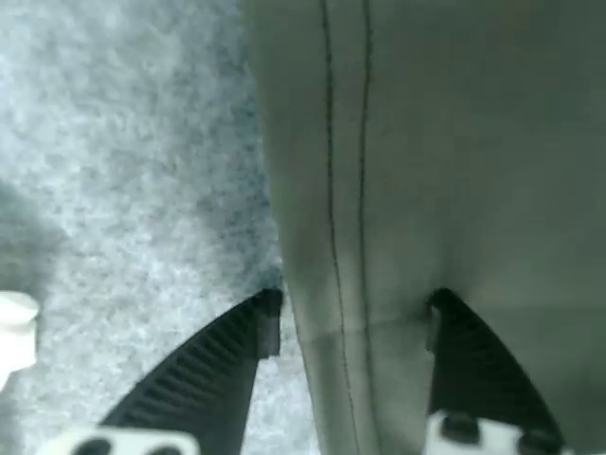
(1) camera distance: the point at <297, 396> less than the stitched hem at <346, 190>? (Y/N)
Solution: N
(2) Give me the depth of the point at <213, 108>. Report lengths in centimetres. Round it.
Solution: 9 cm.
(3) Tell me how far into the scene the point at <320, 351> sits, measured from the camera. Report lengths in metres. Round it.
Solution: Approximately 0.13 m.
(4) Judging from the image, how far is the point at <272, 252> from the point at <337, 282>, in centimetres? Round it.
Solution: Estimated: 2 cm.
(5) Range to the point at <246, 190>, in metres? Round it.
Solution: About 0.10 m from the camera.
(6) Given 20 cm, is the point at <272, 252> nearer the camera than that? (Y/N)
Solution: Y
